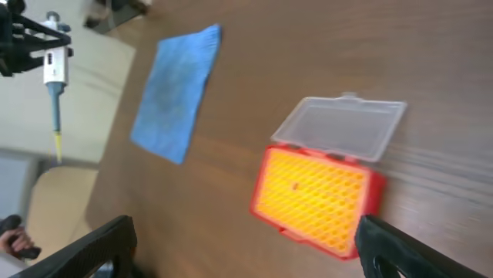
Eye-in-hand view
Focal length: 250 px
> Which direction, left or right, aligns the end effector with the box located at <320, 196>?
Right.
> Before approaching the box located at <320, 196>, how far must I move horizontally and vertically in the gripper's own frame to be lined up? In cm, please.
Right by 7.1 cm; down by 8.9 cm.
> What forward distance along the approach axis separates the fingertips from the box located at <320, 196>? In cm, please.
11.7 cm.
